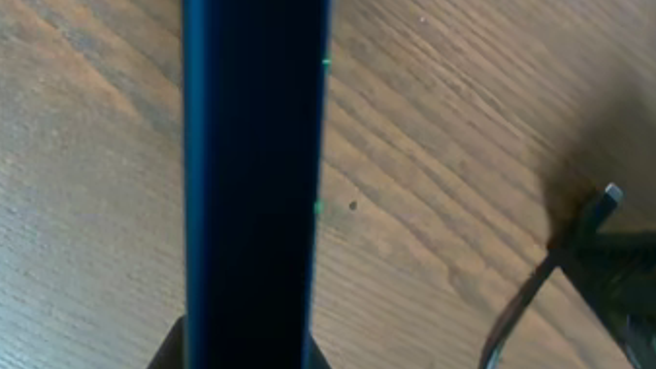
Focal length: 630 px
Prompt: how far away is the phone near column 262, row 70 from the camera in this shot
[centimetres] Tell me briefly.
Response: I'd estimate 5.2 centimetres.

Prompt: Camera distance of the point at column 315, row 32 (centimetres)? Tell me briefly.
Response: It's 5.2 centimetres away.

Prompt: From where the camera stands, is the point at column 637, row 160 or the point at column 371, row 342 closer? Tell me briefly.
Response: The point at column 371, row 342, I think.

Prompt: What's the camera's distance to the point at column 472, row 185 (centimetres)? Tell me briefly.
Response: Maybe 32.7 centimetres.

